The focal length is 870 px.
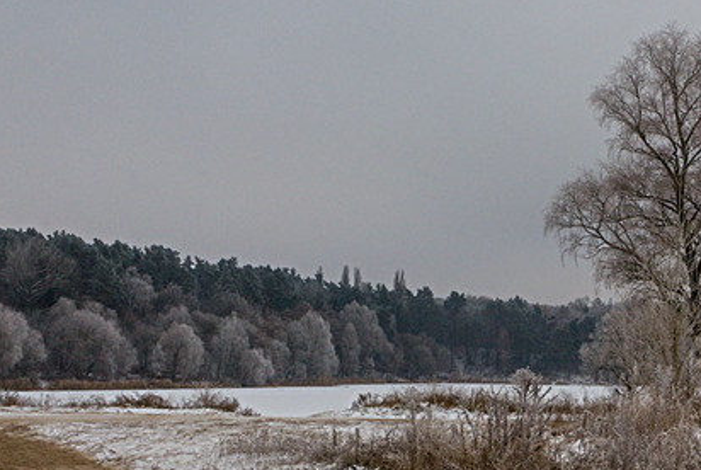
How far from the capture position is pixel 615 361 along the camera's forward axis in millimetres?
24385

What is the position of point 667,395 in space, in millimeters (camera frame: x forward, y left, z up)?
(12635, -4821, -2468)

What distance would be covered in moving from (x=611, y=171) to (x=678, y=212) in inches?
100

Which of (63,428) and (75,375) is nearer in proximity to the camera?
(63,428)

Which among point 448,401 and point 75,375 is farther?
point 75,375

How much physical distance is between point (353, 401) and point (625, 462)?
28764 mm

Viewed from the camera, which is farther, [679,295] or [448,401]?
[448,401]

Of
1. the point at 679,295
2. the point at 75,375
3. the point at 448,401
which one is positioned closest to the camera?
the point at 679,295

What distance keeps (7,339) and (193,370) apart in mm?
15978

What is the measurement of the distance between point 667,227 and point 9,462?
60.3ft

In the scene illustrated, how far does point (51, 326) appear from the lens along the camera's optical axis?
8193 cm

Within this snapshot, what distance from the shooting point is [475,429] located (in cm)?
1123

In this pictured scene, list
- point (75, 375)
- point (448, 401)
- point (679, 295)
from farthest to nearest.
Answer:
point (75, 375) > point (448, 401) > point (679, 295)

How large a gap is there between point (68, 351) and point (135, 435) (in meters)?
61.7

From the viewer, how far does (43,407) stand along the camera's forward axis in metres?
37.2

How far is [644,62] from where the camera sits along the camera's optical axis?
26.5 metres

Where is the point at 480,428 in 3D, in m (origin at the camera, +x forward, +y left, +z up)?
(11.30, -1.73, -2.52)

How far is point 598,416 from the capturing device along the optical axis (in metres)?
11.9

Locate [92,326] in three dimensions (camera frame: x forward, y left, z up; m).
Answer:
(78.94, 20.53, -7.51)

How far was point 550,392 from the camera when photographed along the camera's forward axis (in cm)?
1236

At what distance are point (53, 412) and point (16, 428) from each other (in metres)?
8.38

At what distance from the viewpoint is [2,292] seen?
8803cm

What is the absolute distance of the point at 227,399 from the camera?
1466 inches
